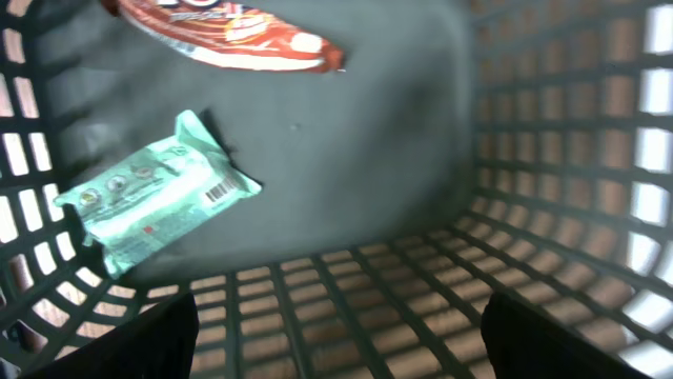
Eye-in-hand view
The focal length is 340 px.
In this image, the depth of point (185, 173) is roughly 249 millimeters.
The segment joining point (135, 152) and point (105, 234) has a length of 66 millimeters.
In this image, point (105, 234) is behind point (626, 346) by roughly 54 millimeters.
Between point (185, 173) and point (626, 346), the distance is 295 millimeters.
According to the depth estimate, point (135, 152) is 266 millimeters from the camera.
